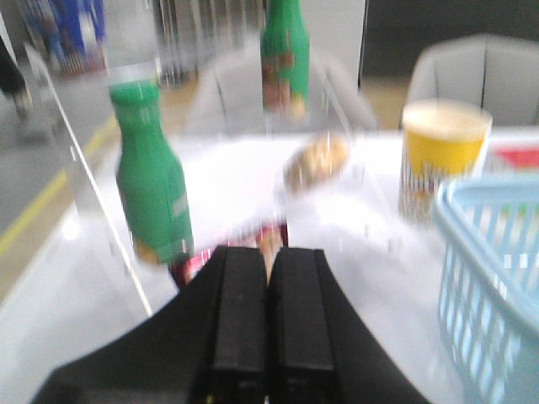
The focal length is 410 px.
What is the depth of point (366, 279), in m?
0.57
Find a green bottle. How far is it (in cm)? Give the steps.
Location: (150, 181)
Endpoints: (134, 81), (164, 262)
Size in the image = sqrt((164 - 134)^2 + (262 - 81)^2) = 183 px
True size ≈ 18.9 cm
Distance from the camera = focal length * true size / size in the image = 410 * 18.9 / 183 = 42.3 cm
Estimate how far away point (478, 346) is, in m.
0.39
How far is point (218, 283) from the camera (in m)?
0.10
